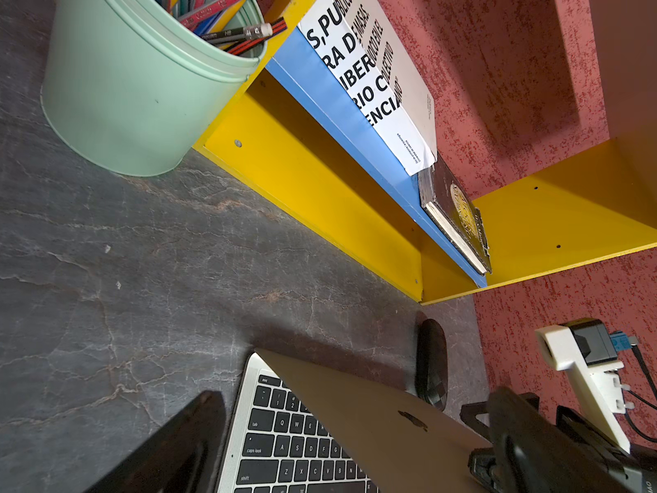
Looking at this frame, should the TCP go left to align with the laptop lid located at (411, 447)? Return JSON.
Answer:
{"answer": false}
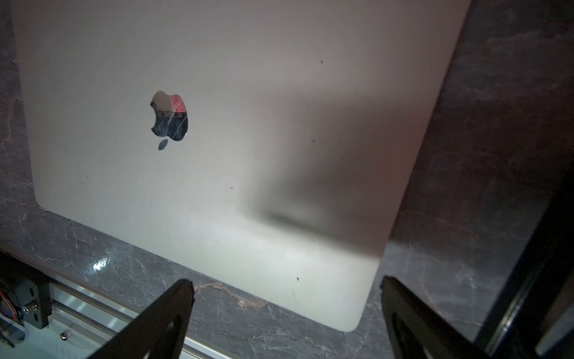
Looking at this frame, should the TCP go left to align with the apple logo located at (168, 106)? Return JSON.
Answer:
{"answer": true}
